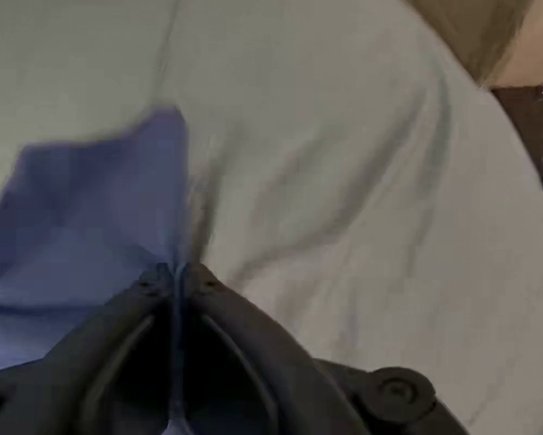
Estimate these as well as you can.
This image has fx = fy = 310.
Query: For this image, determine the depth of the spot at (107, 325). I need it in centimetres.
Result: 7.1 centimetres.
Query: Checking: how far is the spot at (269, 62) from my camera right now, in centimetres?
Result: 28.2 centimetres.
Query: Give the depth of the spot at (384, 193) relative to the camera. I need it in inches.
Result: 10.0 inches.
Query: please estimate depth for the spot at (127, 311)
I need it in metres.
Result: 0.078 metres.
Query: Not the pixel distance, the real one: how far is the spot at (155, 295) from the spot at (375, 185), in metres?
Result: 0.209 metres.
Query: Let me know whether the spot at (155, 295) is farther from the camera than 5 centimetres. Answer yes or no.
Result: Yes.
